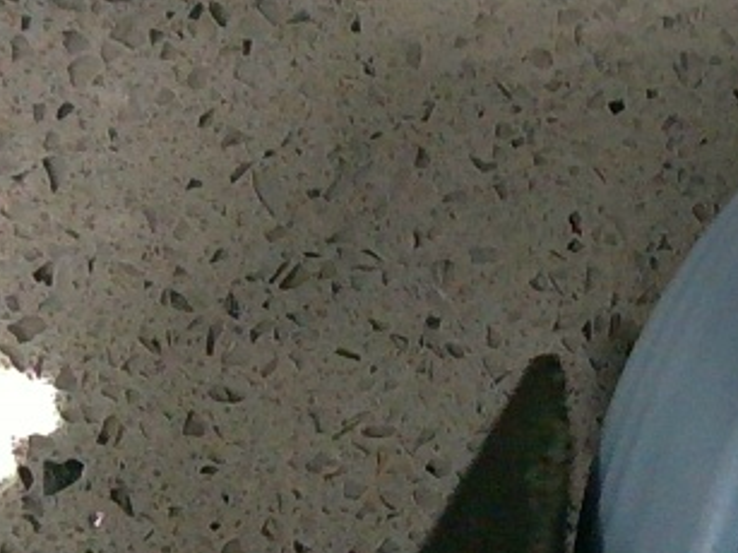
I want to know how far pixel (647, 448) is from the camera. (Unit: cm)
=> 7.5
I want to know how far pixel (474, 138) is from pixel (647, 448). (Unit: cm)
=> 5.1
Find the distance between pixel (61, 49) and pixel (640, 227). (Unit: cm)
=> 7.1
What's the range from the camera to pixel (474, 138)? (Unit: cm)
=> 11.5
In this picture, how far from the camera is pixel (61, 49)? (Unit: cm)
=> 10.6
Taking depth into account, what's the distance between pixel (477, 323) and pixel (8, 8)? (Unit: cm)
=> 6.2
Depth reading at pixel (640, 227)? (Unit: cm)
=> 12.0
